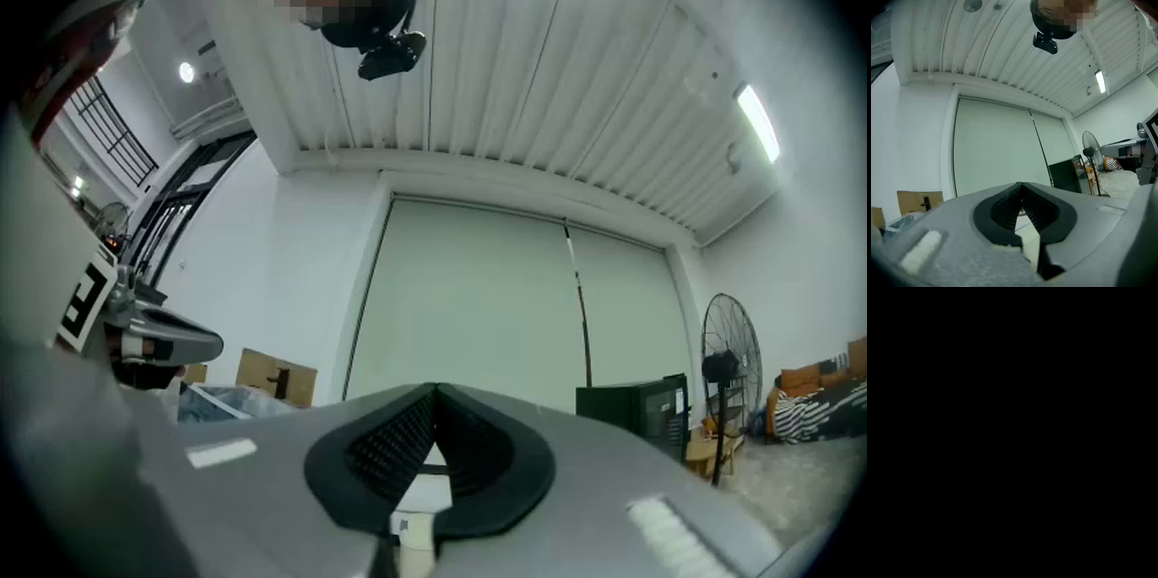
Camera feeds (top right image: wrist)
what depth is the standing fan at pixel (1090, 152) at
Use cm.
The standing fan at pixel (1090, 152) sits about 123 cm away.
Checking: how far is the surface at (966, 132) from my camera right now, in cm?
Roughly 126 cm from the viewpoint.
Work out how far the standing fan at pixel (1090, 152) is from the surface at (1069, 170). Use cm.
Estimated: 80 cm.
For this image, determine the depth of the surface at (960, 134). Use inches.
Maybe 47 in.
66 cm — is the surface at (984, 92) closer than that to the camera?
No.
